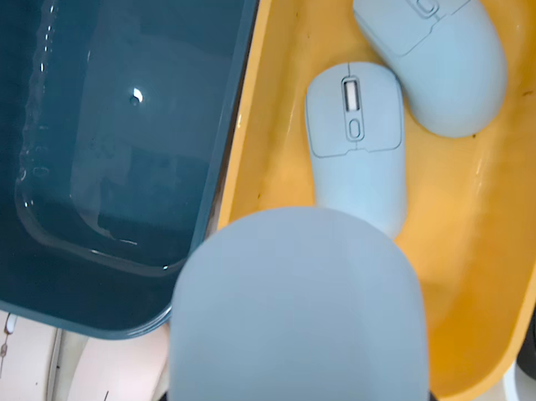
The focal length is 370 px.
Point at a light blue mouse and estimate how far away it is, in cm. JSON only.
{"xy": [353, 103], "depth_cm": 21.5}
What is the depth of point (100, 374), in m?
0.251
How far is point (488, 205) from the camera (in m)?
0.237
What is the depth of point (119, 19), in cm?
24.5
